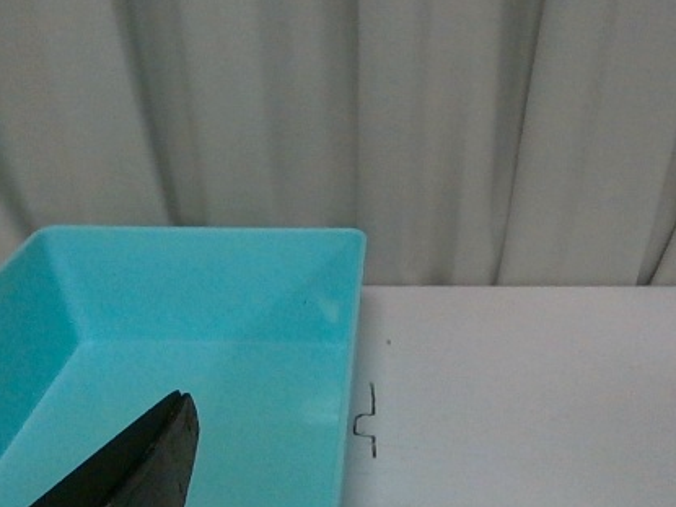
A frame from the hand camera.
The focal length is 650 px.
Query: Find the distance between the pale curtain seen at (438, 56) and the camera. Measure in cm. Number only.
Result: 47.6
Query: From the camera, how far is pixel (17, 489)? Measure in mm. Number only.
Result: 418
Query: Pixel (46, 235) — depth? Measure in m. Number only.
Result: 0.495
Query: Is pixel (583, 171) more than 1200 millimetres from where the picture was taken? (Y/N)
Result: N
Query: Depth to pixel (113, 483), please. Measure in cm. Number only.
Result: 7.9
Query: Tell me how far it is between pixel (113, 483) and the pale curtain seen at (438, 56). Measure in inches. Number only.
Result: 17.5
